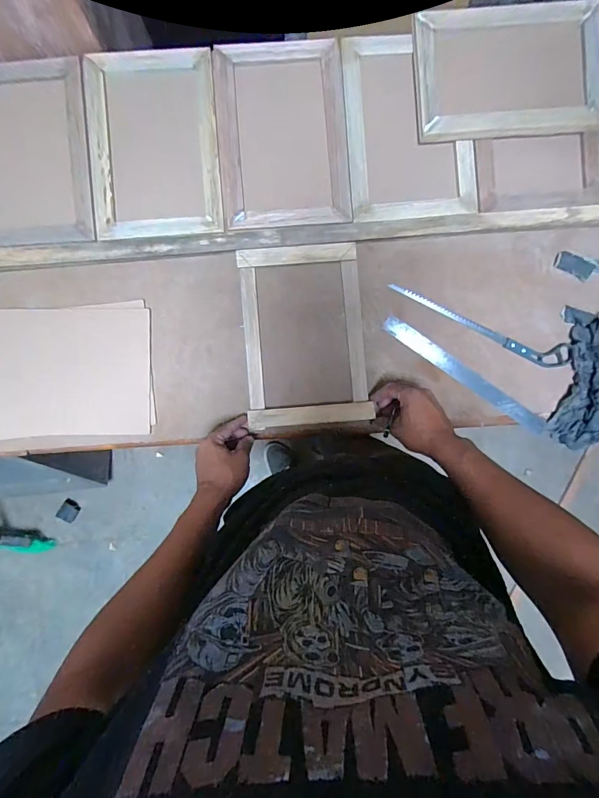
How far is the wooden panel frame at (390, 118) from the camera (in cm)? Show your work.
Edge pixels: (407, 35), (407, 220)
True size ≈ 30.1 cm
Size in the image = 220 - 35 = 185 px
Focal length ≈ 390 px
Distance from the camera = focal length * true size / size in the image = 390 * 30.1 / 185 = 63.5 cm
